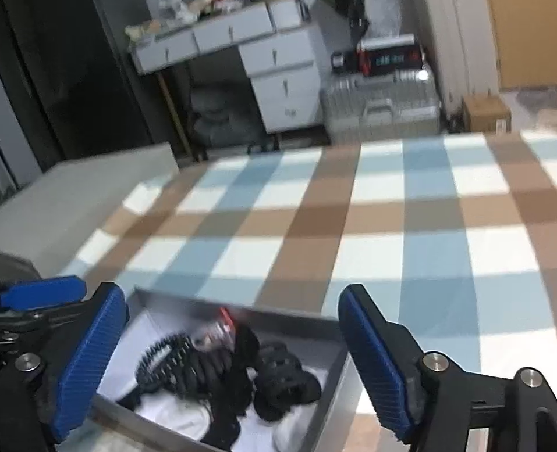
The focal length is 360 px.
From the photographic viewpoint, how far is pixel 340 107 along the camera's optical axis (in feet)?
4.41

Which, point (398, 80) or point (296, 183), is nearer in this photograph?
point (296, 183)

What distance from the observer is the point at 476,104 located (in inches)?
47.62

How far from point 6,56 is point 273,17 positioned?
6.789 feet

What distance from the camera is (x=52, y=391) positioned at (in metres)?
0.06

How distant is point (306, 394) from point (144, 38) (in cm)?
191.8

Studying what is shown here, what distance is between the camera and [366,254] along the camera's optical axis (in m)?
0.33

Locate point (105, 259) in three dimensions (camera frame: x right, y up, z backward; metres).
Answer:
(-0.231, -0.049, -0.443)

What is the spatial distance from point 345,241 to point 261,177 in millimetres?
218

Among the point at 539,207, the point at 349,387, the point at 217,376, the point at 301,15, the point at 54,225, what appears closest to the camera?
the point at 349,387

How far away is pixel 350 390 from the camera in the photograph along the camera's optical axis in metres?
0.18

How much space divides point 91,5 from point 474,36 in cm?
190.5

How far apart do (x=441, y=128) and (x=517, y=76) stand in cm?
87.0

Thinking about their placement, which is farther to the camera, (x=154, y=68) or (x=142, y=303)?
(x=154, y=68)

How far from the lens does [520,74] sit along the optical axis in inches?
63.27

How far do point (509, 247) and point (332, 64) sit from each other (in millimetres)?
1298

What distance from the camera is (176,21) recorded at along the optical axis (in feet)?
5.04

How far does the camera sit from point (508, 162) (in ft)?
1.26

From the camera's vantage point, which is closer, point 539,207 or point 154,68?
point 539,207

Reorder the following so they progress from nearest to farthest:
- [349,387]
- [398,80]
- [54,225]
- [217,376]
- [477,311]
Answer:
[349,387]
[217,376]
[477,311]
[54,225]
[398,80]

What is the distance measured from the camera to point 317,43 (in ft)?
5.17

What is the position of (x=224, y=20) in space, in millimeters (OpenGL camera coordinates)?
(-228, 940, -1432)

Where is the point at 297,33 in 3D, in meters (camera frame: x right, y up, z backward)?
(0.105, 0.844, -1.427)
